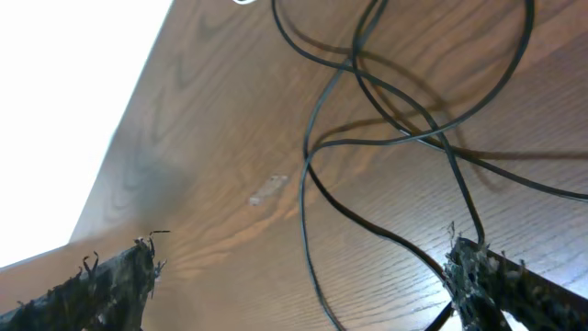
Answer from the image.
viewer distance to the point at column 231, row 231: 457 mm
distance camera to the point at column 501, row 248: 239 mm
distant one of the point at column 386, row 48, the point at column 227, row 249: the point at column 227, row 249
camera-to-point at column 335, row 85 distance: 298 mm
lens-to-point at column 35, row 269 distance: 1040 mm
